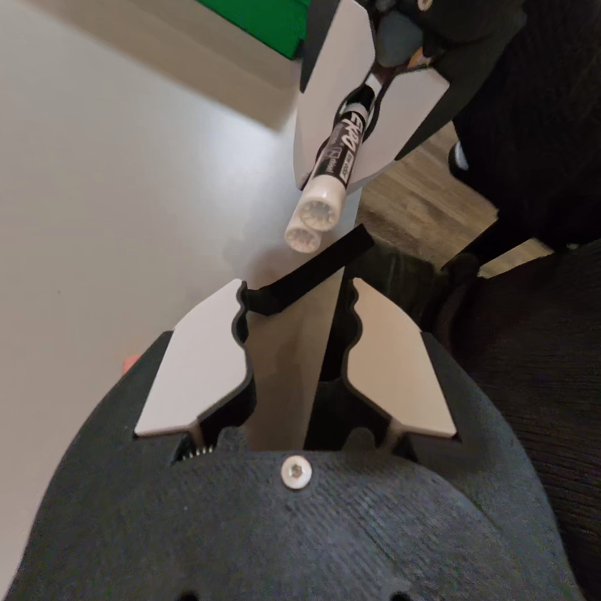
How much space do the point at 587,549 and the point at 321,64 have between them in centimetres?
31.6

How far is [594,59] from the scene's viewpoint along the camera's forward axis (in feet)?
0.621

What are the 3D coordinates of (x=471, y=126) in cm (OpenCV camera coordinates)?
(16.4, -16.7, 24.2)

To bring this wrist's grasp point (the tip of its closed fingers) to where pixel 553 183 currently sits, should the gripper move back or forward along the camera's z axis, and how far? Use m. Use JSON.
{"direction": "forward", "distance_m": 0.110}

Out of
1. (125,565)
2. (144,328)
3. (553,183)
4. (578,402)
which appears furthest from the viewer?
(553,183)

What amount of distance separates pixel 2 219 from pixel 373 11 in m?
0.228

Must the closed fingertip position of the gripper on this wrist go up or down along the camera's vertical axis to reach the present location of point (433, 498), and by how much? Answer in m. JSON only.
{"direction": "down", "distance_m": 0.045}

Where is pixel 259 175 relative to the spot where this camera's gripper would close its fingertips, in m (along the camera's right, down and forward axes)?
(-0.036, -0.104, 0.084)

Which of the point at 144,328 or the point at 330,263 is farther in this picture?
the point at 330,263

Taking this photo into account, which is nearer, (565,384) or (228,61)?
(565,384)

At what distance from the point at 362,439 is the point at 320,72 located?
170 millimetres

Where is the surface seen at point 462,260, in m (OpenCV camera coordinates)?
(0.252, -0.062, 0.392)

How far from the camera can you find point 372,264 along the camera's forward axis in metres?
0.340

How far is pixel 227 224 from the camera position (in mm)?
199

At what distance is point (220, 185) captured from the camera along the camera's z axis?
8.22 inches

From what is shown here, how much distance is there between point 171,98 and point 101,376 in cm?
23.2

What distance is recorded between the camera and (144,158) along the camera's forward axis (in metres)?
0.190

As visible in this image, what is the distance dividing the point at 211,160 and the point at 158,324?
146 mm

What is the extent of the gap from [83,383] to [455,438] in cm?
16.9

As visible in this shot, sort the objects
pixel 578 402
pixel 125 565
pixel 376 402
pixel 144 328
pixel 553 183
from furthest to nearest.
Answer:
pixel 553 183
pixel 578 402
pixel 144 328
pixel 376 402
pixel 125 565

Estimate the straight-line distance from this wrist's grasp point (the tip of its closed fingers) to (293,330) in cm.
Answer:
5.7

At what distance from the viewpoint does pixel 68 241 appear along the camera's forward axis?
0.152 metres

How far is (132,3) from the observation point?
238 millimetres

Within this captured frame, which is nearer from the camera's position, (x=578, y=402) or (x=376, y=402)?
(x=376, y=402)

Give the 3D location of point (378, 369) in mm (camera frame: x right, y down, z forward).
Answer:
(24, 21, 77)

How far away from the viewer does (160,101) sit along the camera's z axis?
21.4cm

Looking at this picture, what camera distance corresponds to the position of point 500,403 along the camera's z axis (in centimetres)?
21.7
